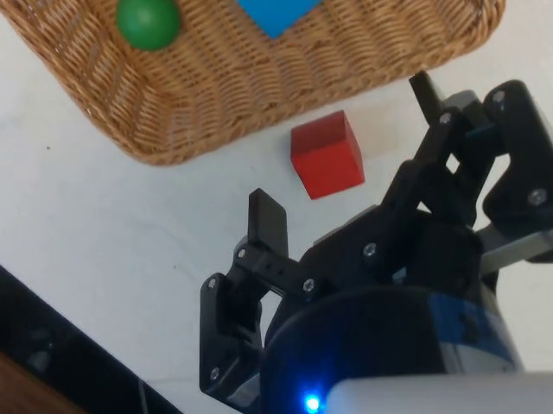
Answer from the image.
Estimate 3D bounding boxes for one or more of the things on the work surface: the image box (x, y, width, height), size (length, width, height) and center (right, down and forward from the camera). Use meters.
- red cube: [291, 111, 74, 88]; [0.052, 0.048, 0.049]; [0.045, -0.048, 0.451] m

